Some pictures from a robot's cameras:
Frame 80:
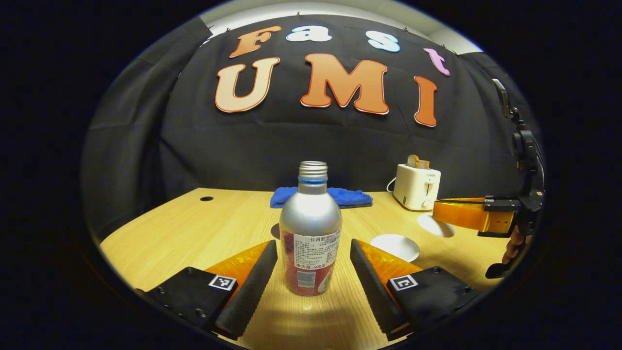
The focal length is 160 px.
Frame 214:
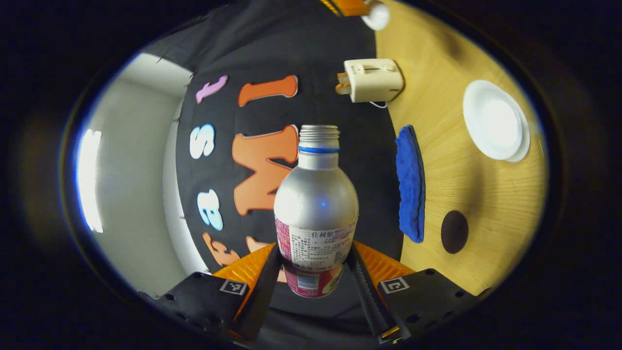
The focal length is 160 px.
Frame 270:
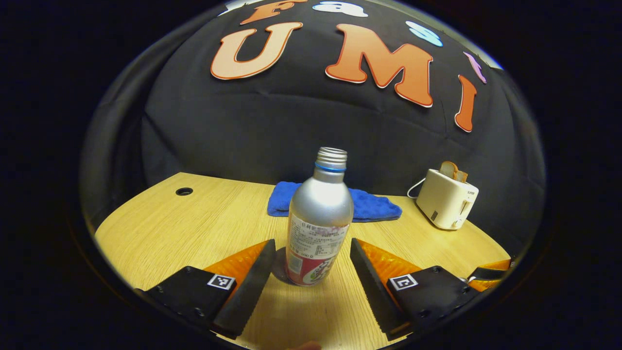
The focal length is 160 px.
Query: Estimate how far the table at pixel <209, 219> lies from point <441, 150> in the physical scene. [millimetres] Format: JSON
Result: {"estimate_mm": 784}
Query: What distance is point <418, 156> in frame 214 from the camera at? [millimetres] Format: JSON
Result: {"estimate_mm": 353}
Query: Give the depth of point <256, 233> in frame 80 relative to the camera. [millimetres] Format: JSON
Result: {"estimate_mm": 326}
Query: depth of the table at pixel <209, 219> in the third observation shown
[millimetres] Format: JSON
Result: {"estimate_mm": 276}
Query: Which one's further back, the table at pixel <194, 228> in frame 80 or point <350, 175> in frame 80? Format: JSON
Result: {"estimate": "point <350, 175> in frame 80"}
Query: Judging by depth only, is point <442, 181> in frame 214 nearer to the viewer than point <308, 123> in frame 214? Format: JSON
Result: {"estimate": true}
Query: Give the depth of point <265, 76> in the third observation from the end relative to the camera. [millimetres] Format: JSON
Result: {"estimate_mm": 500}
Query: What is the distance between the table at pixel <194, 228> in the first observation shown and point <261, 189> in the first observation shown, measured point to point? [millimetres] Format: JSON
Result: {"estimate_mm": 364}
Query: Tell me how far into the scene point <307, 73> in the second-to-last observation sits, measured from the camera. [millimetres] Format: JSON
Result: {"estimate_mm": 540}
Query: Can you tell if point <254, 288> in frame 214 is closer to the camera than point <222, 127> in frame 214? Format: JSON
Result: {"estimate": true}
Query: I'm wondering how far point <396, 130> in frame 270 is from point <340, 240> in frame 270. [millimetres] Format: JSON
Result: {"estimate_mm": 443}
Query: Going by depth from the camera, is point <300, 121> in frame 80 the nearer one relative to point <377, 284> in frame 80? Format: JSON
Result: {"estimate": false}
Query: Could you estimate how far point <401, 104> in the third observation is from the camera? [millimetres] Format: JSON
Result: {"estimate_mm": 374}
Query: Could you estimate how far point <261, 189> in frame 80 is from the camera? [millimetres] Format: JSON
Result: {"estimate_mm": 637}
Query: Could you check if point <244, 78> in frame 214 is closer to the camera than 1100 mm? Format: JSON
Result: {"estimate": true}
